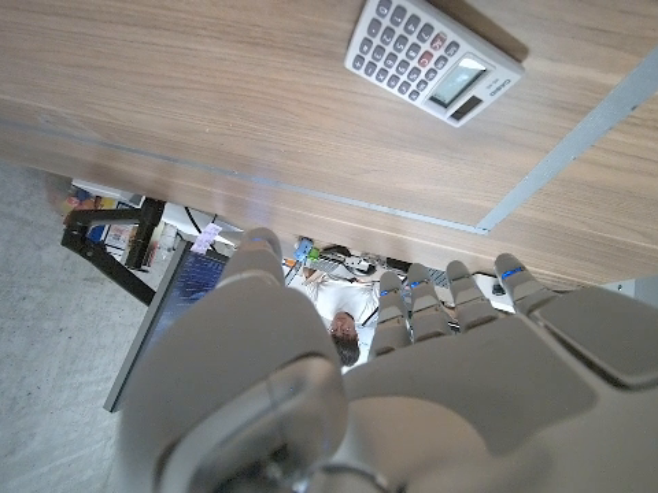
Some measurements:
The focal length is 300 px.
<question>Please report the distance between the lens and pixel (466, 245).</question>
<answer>43.5cm from the camera.</answer>
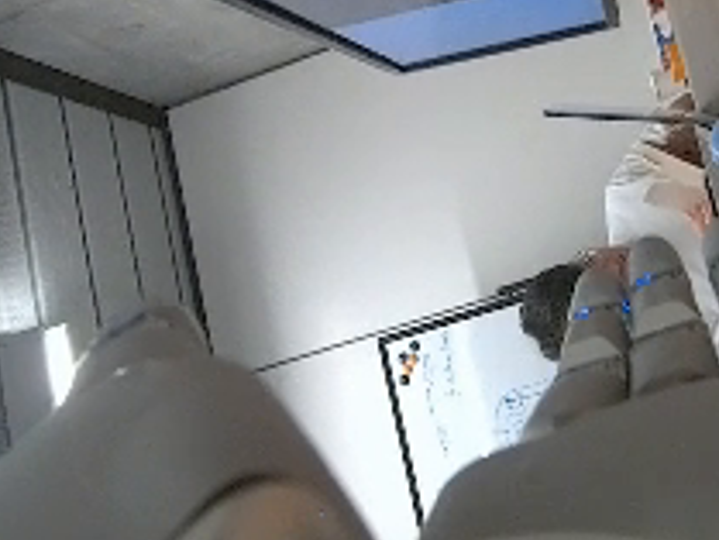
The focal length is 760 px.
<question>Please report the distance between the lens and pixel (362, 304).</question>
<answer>240.1cm from the camera.</answer>
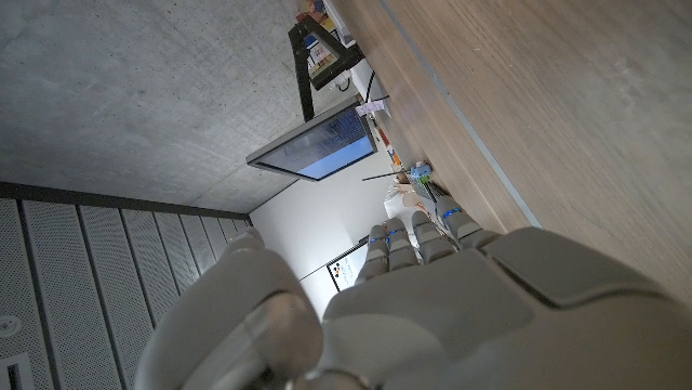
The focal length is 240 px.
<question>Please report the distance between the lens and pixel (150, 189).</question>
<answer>158.3cm from the camera.</answer>
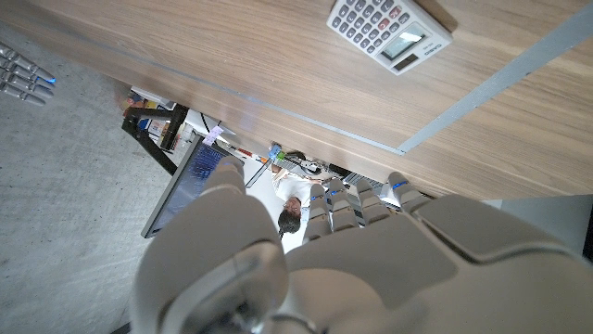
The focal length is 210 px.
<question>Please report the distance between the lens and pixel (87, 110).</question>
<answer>96.1cm from the camera.</answer>
